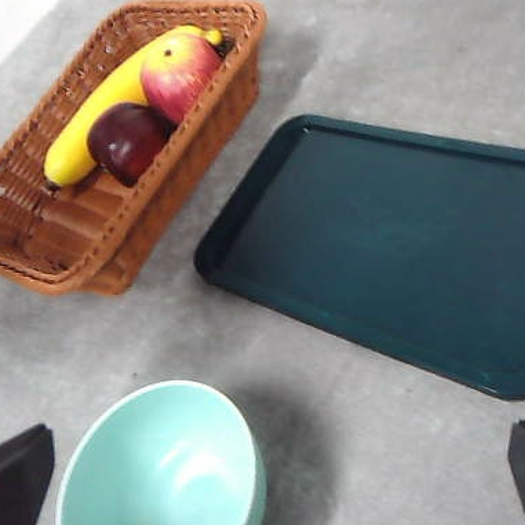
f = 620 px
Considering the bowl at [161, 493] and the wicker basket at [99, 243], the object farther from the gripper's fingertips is the wicker basket.
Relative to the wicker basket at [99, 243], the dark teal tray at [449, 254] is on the right in the image.
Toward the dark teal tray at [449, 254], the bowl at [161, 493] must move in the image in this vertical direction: up.
